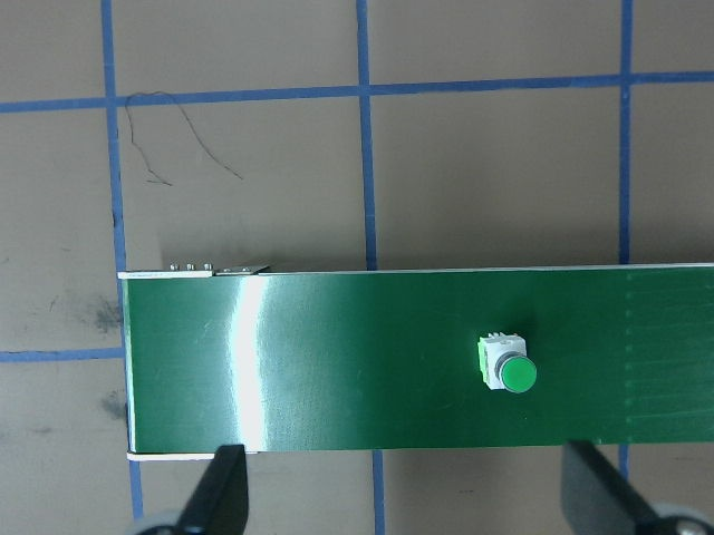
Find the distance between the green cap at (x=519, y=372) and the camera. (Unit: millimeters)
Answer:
381 millimeters
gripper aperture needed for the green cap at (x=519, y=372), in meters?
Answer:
0.025 meters
